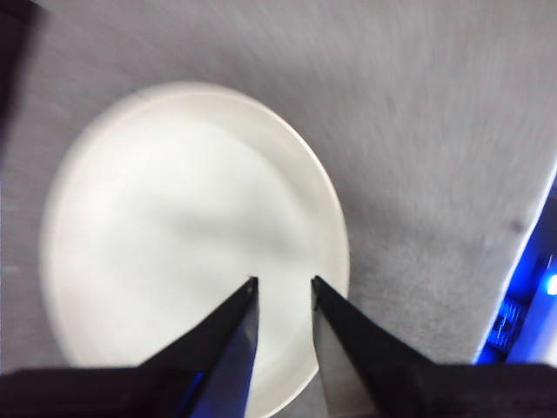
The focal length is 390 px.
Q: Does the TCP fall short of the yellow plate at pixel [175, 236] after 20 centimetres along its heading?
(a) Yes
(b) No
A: b
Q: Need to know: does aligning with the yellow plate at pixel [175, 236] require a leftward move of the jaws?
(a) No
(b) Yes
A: b
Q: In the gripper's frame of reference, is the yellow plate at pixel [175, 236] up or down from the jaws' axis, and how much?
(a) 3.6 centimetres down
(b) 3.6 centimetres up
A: a
